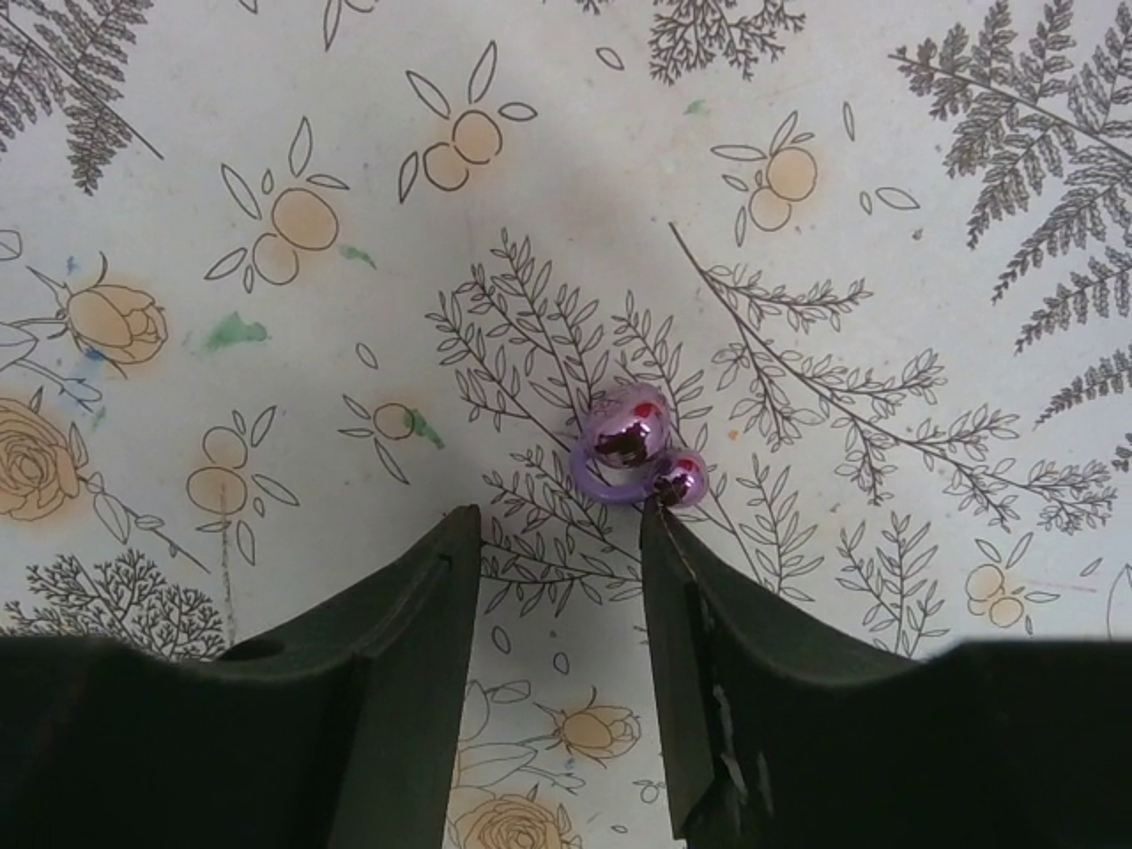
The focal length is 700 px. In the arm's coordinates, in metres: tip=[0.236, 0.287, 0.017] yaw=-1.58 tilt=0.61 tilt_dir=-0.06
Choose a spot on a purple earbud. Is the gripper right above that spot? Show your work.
Purple earbud: at (627, 432)
Spot straight below the gripper: (559, 513)
Offset right in the picture ≈ 0.014 m
Offset up in the picture ≈ 0.021 m
Picture right, in the arm's axes = (cos(yaw), sin(yaw)) = (cos(-1.58), sin(-1.58)) = (-0.009, -1.000)
Picture up, in the arm's axes = (-sin(yaw), cos(yaw)) = (1.000, -0.009)
Move = offset right × picture right + offset up × picture up = 0.014 × (-0.009, -1.000) + 0.021 × (1.000, -0.009) = (0.021, -0.014) m
Target = tip + move = (0.236, 0.287) + (0.021, -0.014) = (0.257, 0.273) m
Distance to move = √(0.021² + (-0.014)²) = 0.025 m
Lined up (within 0.02 m)? 0.025 ≥ 0.02, so no
